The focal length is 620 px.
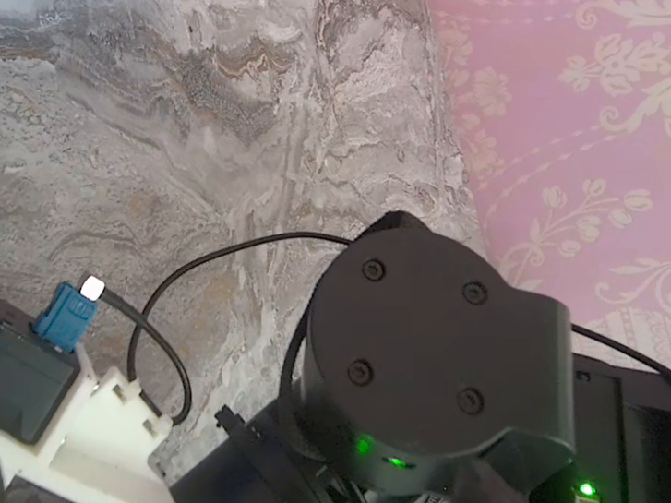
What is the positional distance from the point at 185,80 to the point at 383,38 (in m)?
0.272

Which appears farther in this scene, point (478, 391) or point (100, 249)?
point (100, 249)

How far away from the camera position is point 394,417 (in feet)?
0.543

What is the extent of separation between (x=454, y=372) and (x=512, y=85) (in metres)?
0.589

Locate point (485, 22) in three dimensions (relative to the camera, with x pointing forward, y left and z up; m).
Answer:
(0.692, -0.162, 0.239)

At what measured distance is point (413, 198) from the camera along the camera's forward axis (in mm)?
566

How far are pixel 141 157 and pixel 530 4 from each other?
517mm

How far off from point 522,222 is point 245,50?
45.9 cm

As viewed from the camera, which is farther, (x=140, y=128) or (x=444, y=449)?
(x=140, y=128)

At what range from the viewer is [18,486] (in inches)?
9.31

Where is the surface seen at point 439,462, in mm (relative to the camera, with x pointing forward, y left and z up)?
(165, -23, -45)

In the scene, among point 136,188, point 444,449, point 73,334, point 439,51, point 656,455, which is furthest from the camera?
point 439,51

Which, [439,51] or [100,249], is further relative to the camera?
[439,51]

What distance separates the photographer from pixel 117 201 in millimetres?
282

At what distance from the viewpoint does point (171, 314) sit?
308mm

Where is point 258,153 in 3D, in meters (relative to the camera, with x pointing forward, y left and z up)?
(0.380, 0.049, 0.058)

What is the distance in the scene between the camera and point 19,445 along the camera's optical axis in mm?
175

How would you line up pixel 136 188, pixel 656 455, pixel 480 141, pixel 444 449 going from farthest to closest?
pixel 480 141 > pixel 136 188 > pixel 656 455 > pixel 444 449

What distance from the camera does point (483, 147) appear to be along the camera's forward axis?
29.05 inches

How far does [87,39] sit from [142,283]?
0.370 feet

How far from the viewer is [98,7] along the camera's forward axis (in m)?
0.276

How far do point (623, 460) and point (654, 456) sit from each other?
0.011m

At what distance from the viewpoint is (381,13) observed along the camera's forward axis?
1.812ft
